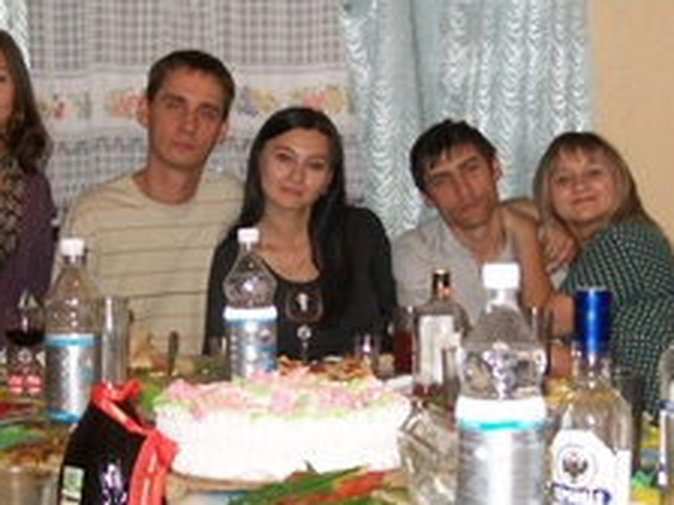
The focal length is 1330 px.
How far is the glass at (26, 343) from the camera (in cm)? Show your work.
Endpoints: (25, 290), (22, 395)
Physical size ≈ 20.0 cm
Size in pixels = √((25 - 22)² + (395 - 290)²) = 105 px
Depth = focal length × physical size / size in pixels = 1330 × 20.0 / 105 = 253.3 cm
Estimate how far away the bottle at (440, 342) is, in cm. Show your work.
Endpoints: (441, 268), (439, 400)
Physical size ≈ 24.6 cm
Size in pixels = √((441 - 439)² + (400 - 268)²) = 132 px
Depth = focal length × physical size / size in pixels = 1330 × 24.6 / 132 = 247.9 cm
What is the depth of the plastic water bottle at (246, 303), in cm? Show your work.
Endpoints: (245, 228), (250, 377)
Physical size ≈ 24.4 cm
Size in pixels = √((250 - 245)² + (377 - 228)²) = 149 px
Depth = focal length × physical size / size in pixels = 1330 × 24.4 / 149 = 217.8 cm
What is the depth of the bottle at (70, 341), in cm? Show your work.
Endpoints: (71, 237), (70, 423)
Physical size ≈ 29.4 cm
Size in pixels = √((71 - 70)² + (423 - 237)²) = 186 px
Depth = focal length × physical size / size in pixels = 1330 × 29.4 / 186 = 210.2 cm
